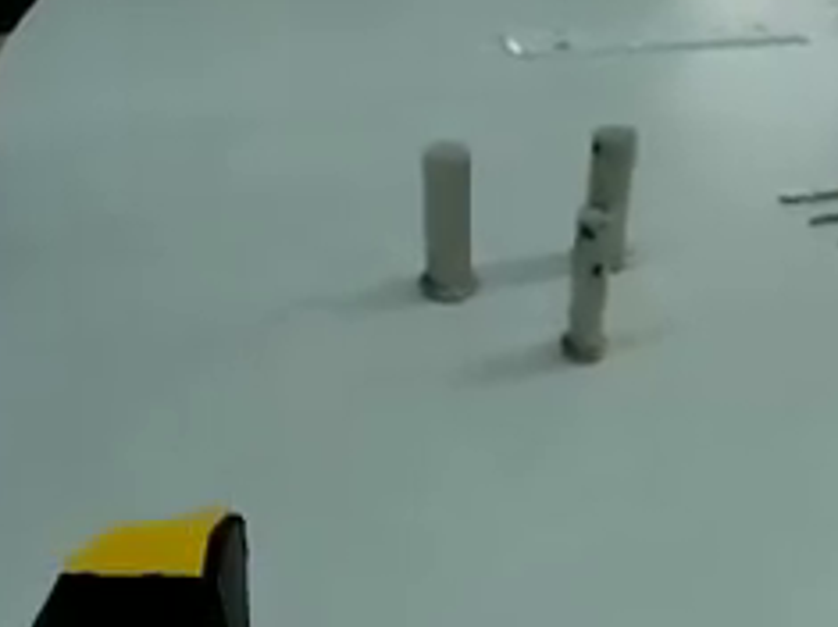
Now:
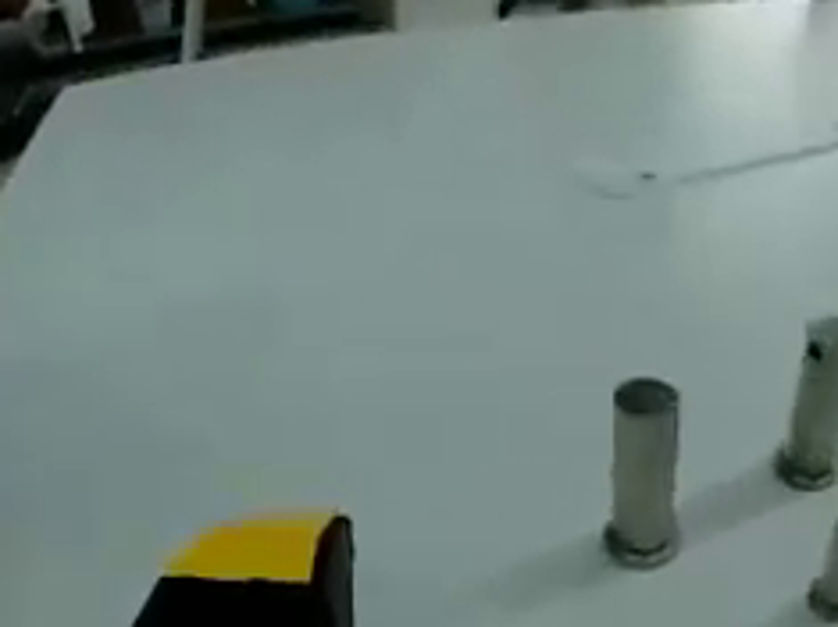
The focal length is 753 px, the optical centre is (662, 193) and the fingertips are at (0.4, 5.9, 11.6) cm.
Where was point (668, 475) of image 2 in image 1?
[467, 234]
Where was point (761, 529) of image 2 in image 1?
[541, 289]
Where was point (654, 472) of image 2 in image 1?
[457, 231]
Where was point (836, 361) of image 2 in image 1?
[617, 157]
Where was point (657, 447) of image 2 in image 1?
[458, 208]
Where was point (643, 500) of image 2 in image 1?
[449, 255]
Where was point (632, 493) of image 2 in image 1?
[442, 249]
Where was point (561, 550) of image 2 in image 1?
[388, 286]
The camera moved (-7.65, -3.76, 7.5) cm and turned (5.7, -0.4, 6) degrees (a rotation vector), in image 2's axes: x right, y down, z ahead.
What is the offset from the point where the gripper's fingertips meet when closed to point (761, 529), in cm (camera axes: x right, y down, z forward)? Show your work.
In image 1: (541, 289)
Lens distortion: large, but it mostly cancels out here
With the camera's turn undone = (541, 289) rotated by (-5.7, 0.4, -6) degrees = (559, 378)
Shift in x = 559 − 761 = -202 px
Pixels from centre = 559 − 662 = -103 px
Depth = (focal length × move right − pixels from centre × move ahead) ÷ shift = (753 × (-7.65) − (-103) × 7.5) ÷ (-202) = (-5760.45 − (-772.5)) ÷ (-202) = -4987.95 ÷ (-202) = 24.7 cm
Right of the camera ≈ 3.5 cm
Down from the camera ≈ 11.9 cm
From the fingertips = (right, down, depth) − fingertips = (3.5, 11.9, 24.7) − (0.4, 5.9, 11.6) = (3.1, 6.0, 13.1) cm
Is that point where the fingertips would close? no
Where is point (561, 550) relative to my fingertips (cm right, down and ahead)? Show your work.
In image 1: (388, 286)
Lens distortion: too large to triangulate
Depth by eye ≈ 23.1 cm
Right of the camera ≈ -3.4 cm
Down from the camera ≈ 12.0 cm
From the fingertips = (right, down, depth) − fingertips = (-3.4, 12.0, 23.1) − (0.4, 5.9, 11.6) = (-3.8, 6.1, 11.5) cm
Is that point where the fingertips would close? no
